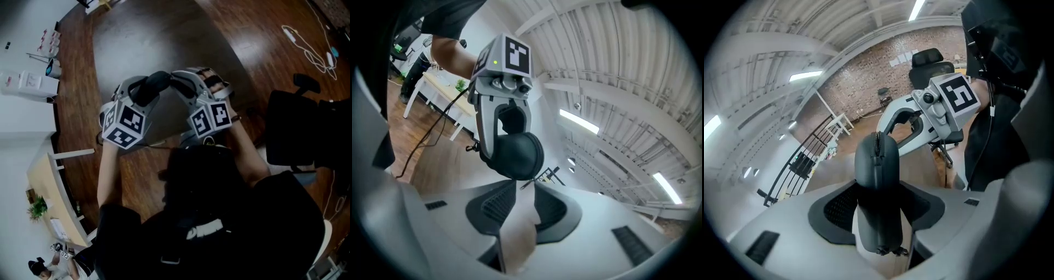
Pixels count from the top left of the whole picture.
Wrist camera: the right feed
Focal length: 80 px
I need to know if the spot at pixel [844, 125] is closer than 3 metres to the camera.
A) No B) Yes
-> A
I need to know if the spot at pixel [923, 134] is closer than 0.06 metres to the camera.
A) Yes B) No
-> B
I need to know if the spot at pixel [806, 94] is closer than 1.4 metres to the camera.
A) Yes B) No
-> B
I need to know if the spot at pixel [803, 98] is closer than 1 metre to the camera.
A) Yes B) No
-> B
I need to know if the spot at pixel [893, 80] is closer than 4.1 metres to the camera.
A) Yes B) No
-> A
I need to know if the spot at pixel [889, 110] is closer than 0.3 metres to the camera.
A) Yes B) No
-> A
